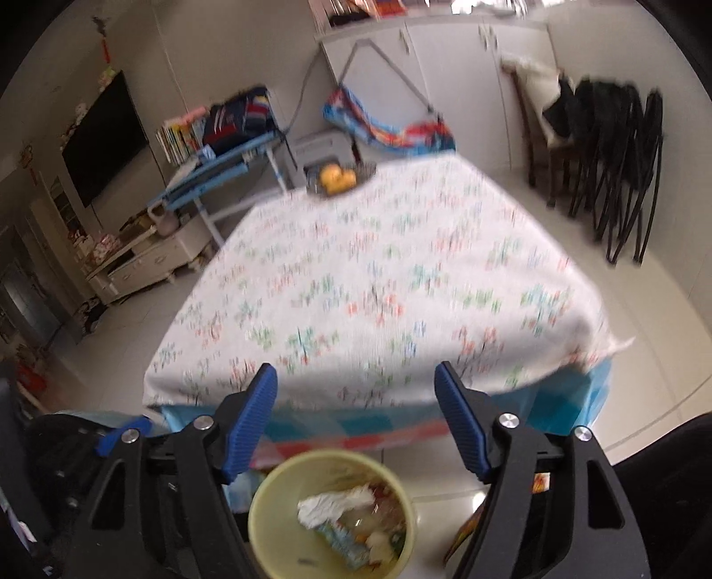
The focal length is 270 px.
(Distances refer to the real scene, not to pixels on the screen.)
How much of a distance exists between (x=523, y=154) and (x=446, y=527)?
1.58m

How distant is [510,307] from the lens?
0.602 feet

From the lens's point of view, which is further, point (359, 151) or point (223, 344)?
point (359, 151)

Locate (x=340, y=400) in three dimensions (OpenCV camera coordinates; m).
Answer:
(-0.013, 0.083, 0.214)

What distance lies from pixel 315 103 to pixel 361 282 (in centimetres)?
142.5

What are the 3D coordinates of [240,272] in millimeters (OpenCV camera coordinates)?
(-169, -39, 373)

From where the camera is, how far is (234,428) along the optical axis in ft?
0.23

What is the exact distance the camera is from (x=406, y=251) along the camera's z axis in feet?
0.94

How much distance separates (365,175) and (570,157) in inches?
40.51

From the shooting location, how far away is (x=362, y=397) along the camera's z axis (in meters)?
0.21

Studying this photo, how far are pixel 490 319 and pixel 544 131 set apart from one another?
4.142 feet

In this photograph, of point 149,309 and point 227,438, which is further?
point 149,309

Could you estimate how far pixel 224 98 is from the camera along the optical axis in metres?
1.15

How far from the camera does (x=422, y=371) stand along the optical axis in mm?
193

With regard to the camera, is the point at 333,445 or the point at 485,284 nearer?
the point at 485,284

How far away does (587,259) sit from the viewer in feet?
2.37

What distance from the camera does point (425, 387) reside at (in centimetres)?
20.2

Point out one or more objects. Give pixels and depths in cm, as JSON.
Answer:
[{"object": "big tabletop", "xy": [378, 276], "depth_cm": 26.8}, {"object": "crumpled white paper", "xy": [334, 508], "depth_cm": 34.1}, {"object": "round pale yellow plastic bin", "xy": [263, 525], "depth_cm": 25.6}]
